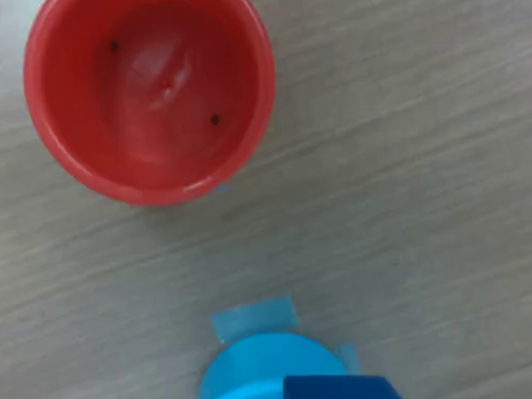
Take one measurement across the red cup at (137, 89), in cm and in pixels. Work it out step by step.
Actual span ~ 9.5 cm
Opposite edges: (25, 89), (273, 89)
Span in the image = 273 - 25 = 248 px
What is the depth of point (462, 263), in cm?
33.4
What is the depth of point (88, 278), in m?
0.342
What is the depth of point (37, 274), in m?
0.342
